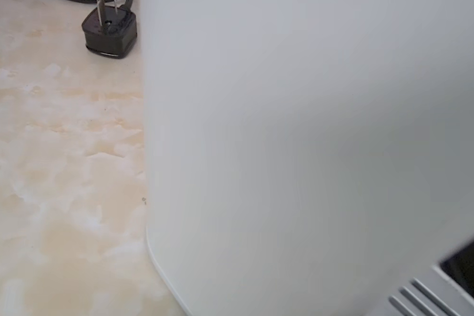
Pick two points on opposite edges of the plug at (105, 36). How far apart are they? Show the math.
Physical span ~ 4.4 cm
Edges: (97, 53), (122, 7)
Span in pixels = sqrt((122 - 97)**2 + (53 - 7)**2) = 52 px
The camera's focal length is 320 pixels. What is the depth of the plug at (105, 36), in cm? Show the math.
Distance = focal length * physical span / span in pixels = 320 * 4.4 / 52 = 27.1 cm
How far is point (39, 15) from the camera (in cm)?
31.6
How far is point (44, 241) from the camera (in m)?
0.19
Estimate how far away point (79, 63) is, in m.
0.28
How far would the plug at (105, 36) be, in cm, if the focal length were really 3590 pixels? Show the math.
Distance = focal length * physical span / span in pixels = 3590 * 4.4 / 52 = 303.8 cm
